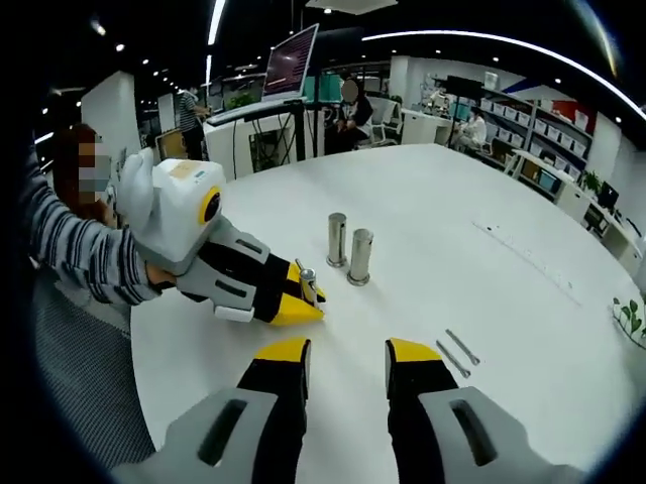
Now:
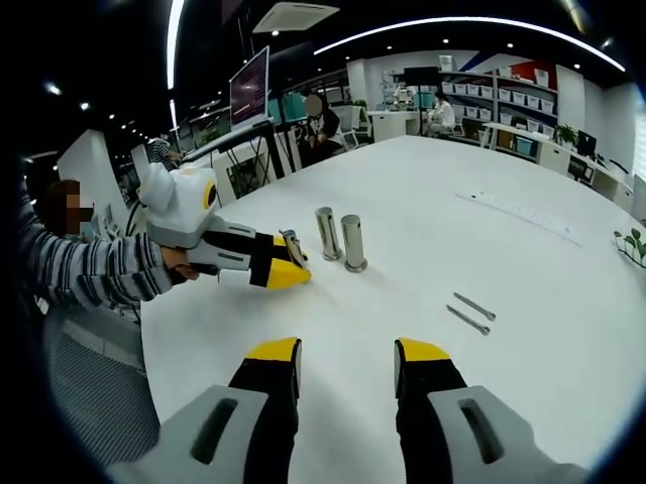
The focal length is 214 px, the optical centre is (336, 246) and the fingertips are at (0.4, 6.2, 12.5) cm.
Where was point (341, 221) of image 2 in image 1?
[353, 233]
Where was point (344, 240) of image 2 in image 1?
[352, 251]
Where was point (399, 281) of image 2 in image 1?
[396, 304]
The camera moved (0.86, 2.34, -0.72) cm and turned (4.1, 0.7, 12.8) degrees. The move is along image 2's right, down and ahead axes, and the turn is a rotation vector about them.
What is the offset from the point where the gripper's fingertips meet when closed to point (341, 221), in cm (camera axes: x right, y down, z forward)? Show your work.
Match in image 1: (353, 233)
Lens distortion: small
With the camera's turn undone = (353, 233) rotated by (-4.1, -0.7, -12.8) degrees = (349, 245)
Shift in y = 245 - 221 = 24 px
Pixels from centre = 245 - 246 = -1 px
Depth = (focal length · move down - pixels from centre · move ahead) / shift = (214 · 2.34 - (-1) · (-0.72)) / 24 = (500.76 - 0.72) / 24 = 500.04 / 24 = 20.8 cm
Right of the camera = (x - centre x) · depth / focal length = (341 - 336) · 20.8 / 214 = 0.5 cm
Down from the camera = (y - centre y) · depth / focal length = (221 - 246) · 20.8 / 214 = -2.4 cm
From the fingertips = (right, down, depth) - fingertips = (0.5, -2.4, 20.8) - (0.4, 6.2, 12.5) = (0.1, -8.6, 8.3) cm
Between the fingers? no
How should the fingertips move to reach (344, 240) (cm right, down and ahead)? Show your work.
Match in image 1: (352, 251)
Lens distortion: small
With the camera's turn undone = (352, 251) rotated by (-4.1, -0.7, -12.8) degrees = (352, 263)
Shift in y = 263 - 240 = 23 px
Pixels from centre = 263 - 246 = 17 px
Depth = (focal length · move down - pixels from centre · move ahead) / shift = (214 · 2.34 - 17 · (-0.72)) / 23 = (500.76 - (-12.24)) / 23 = 513 / 23 = 22.3 cm
Right of the camera = (x - centre x) · depth / focal length = (344 - 336) · 22.3 / 214 = 0.8 cm
Down from the camera = (y - centre y) · depth / focal length = (240 - 246) · 22.3 / 214 = -0.6 cm
From the fingertips = (right, down, depth) - fingertips = (0.8, -0.6, 22.3) - (0.4, 6.2, 12.5) = (0.4, -6.8, 9.8) cm
Between the fingers? no
